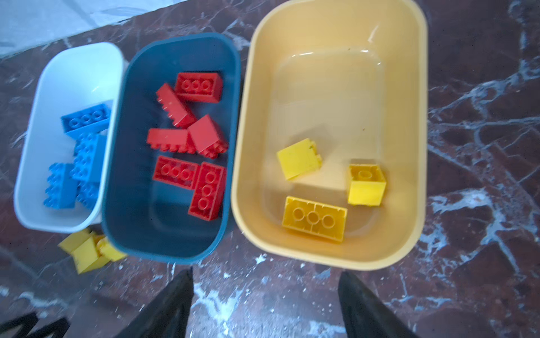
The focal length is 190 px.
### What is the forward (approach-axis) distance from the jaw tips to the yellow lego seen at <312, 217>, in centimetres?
10.5 centimetres.

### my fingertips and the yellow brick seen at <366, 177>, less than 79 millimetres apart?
No.

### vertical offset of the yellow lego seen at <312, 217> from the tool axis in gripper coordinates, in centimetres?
5.0 centimetres down.

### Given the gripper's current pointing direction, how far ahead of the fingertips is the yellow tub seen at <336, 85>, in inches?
7.9 inches.

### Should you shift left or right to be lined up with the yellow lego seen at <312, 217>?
Right.

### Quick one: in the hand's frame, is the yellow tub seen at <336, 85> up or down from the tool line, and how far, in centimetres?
7.0 centimetres up.

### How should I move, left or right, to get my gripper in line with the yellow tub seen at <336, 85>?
Right.

